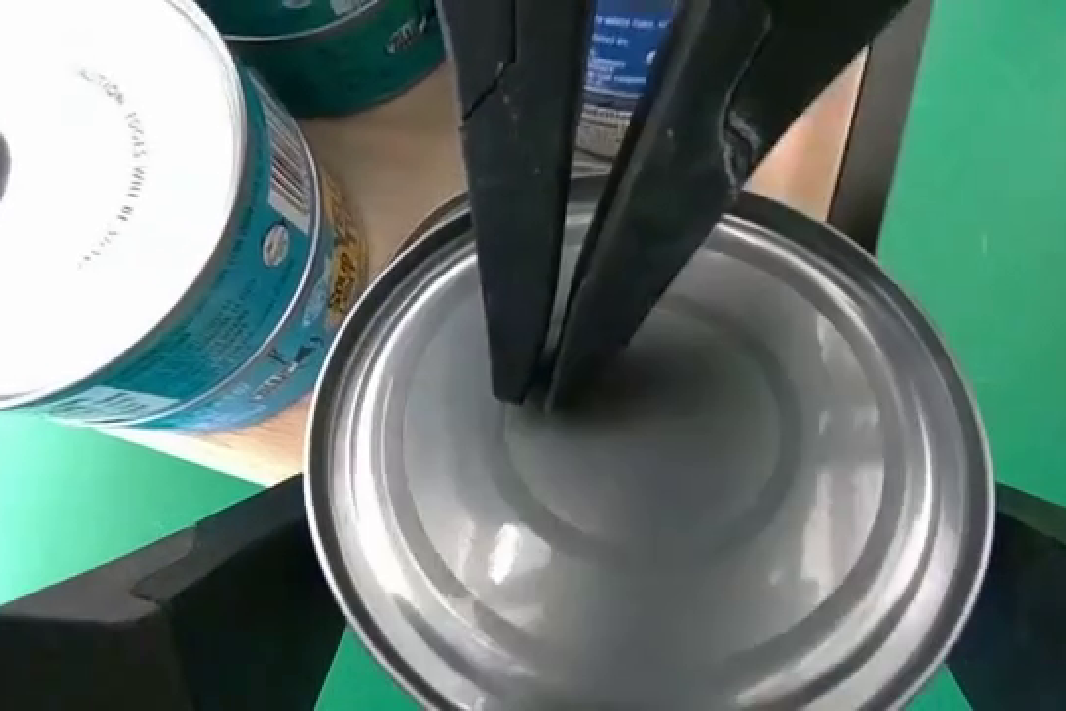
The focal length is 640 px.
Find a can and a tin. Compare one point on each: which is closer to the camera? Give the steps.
Can: pixel (695, 544), depth ≈ 7.5 cm
Tin: pixel (125, 273), depth ≈ 10.5 cm
Comparison: 7.5 < 10.5
Closer: can
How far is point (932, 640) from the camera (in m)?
0.069
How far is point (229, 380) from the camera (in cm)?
13.0
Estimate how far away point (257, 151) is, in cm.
11.1
